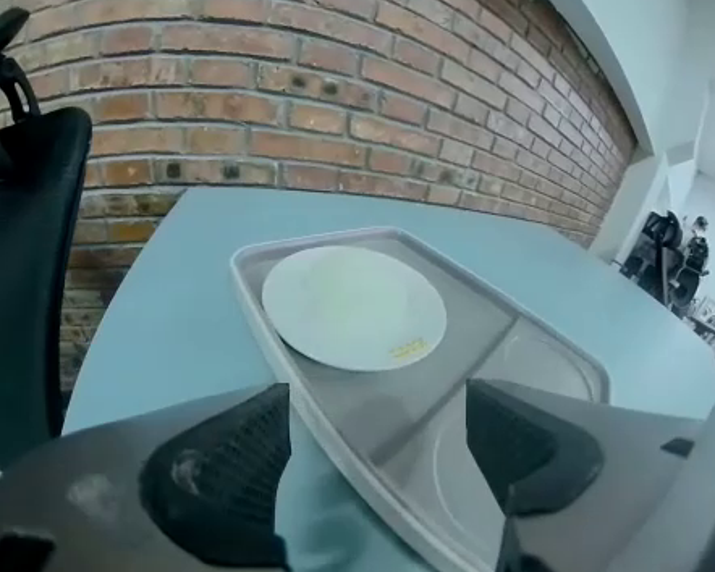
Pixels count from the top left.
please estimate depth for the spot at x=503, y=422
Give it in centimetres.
6.0 cm
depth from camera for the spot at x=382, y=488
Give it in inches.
3.6 in
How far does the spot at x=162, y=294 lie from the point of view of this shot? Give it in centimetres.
18.8 cm
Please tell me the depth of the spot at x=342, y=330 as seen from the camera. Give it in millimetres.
178 mm
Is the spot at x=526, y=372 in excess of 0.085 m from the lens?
Yes
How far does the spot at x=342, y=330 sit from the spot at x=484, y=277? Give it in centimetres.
25.1 cm
